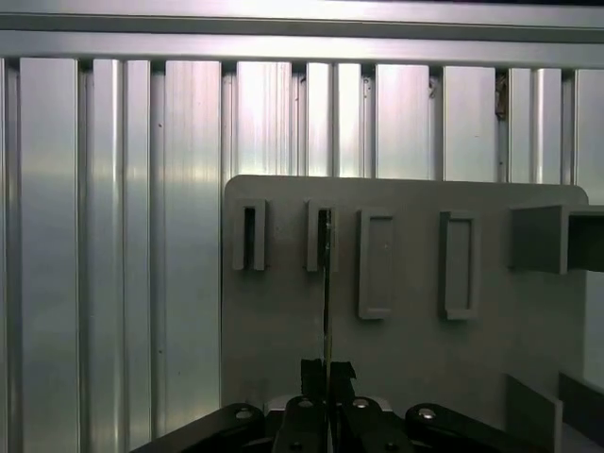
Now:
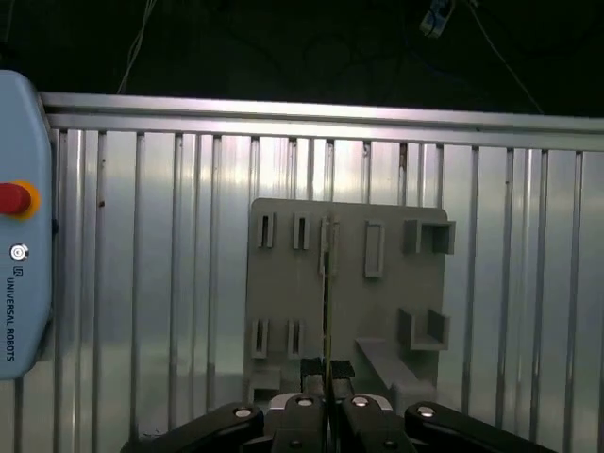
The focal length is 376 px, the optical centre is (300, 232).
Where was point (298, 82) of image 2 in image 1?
hidden
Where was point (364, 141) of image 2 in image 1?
[431, 66]
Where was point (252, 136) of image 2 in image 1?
[224, 61]
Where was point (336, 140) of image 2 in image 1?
[379, 65]
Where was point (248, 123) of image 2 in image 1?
[216, 37]
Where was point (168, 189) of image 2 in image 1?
[69, 162]
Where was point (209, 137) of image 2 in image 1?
[144, 64]
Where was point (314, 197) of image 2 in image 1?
[342, 171]
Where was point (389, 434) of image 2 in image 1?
on the gripper
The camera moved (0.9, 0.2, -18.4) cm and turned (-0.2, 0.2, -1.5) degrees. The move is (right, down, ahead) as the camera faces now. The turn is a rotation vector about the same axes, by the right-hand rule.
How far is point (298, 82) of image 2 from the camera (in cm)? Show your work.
In image 1: hidden, so can't triangulate
Depth: about 119.0 cm
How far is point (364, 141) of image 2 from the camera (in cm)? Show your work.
In image 1: (431, 66)
Lens distortion: small
Without the rotation = (431, 66) rotated by (0.2, -0.2, 1.5) degrees = (434, 68)
Disparity in y = 68 - 141 = -73 px
Pixels from centre = 68 - 232 = -164 px
Depth = (focal length * move down - pixels from centre * move ahead) / disparity = (376 * 0.2 - (-164) * (-18.4)) / (-73) = (75.2 - 3017.6) / (-73) = -2942.4 / (-73) = 40.3 cm
